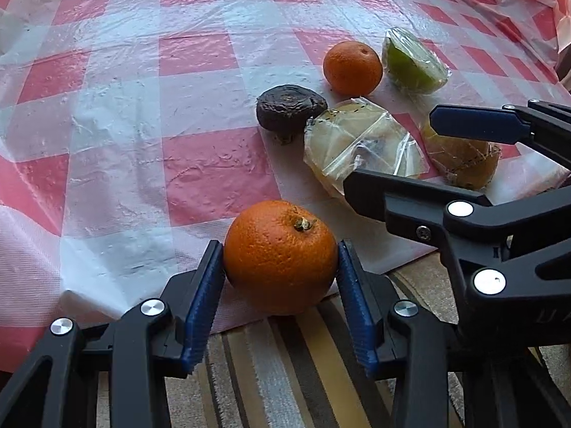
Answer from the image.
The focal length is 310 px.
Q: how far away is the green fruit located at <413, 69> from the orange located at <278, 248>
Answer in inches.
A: approximately 6.6 in
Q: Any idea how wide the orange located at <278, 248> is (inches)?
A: approximately 1.7 in
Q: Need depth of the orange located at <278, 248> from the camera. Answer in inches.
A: approximately 4.0 in
